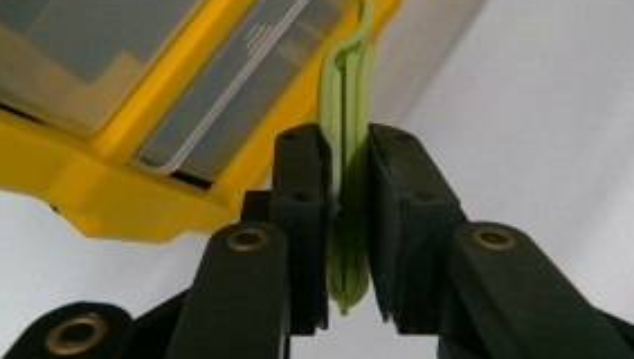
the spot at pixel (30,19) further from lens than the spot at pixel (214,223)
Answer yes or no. No
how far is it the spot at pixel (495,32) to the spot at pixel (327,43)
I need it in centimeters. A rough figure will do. roughly 9cm
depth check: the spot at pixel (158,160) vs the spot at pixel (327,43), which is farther It would be the spot at pixel (327,43).
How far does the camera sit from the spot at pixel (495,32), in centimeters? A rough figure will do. Its depth is about 25cm.
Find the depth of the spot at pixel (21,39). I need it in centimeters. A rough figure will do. 10cm, roughly.
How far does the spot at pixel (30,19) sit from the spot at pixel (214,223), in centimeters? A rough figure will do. About 13cm, straight-line.
